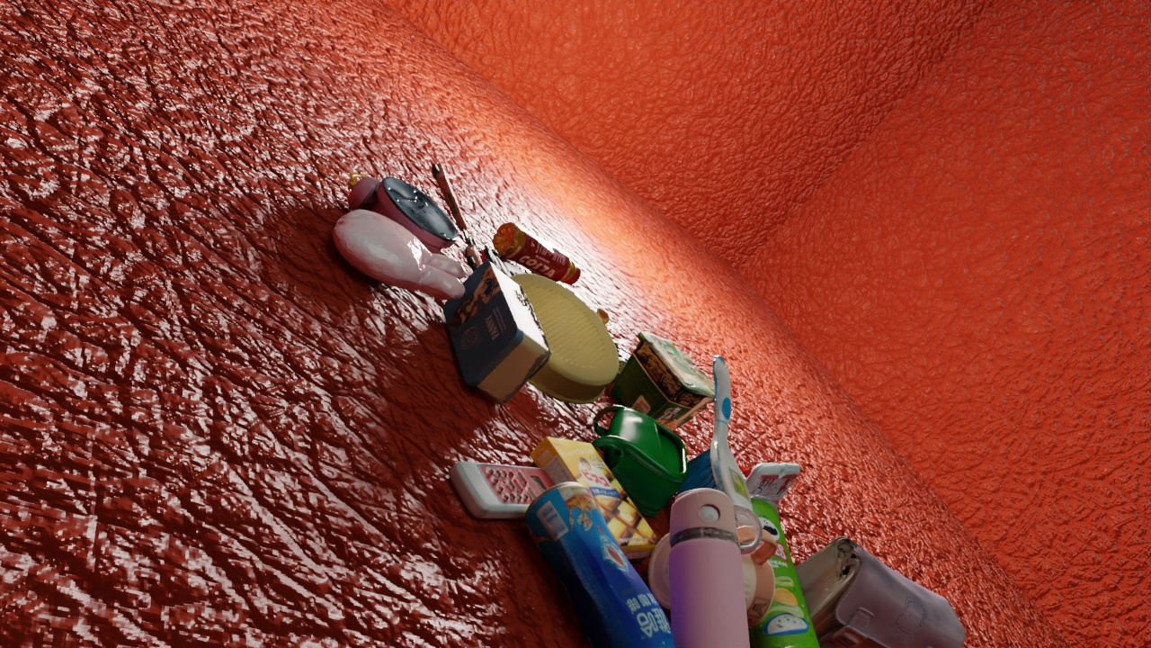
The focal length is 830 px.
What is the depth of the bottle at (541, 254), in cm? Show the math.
Opposite edges: (496, 232), (576, 281)
Actual size ≈ 15.7 cm
Size in the image = √((576 − 496)² + (281 − 232)²) = 94 px
Depth = focal length × actual size ÷ size in the image = 830 × 15.7 ÷ 94 = 138.6 cm
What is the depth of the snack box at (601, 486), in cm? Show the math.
Opposite edges: (546, 438), (654, 547)
Actual size ≈ 15.7 cm
Size in the image = √((654 − 546)² + (547 − 438)²) = 153 px
Depth = focal length × actual size ÷ size in the image = 830 × 15.7 ÷ 153 = 85.2 cm
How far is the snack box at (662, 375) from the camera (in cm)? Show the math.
Opposite edges: (628, 359), (711, 402)
Actual size ≈ 13.2 cm
Size in the image = √((711 − 628)² + (402 − 359)²) = 93 px
Depth = focal length × actual size ÷ size in the image = 830 × 13.2 ÷ 93 = 117.8 cm
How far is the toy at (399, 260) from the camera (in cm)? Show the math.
Opposite edges: (335, 223), (462, 295)
Actual size ≈ 16.5 cm
Size in the image = √((462 − 335)² + (295 − 223)²) = 146 px
Depth = focal length × actual size ÷ size in the image = 830 × 16.5 ÷ 146 = 93.8 cm
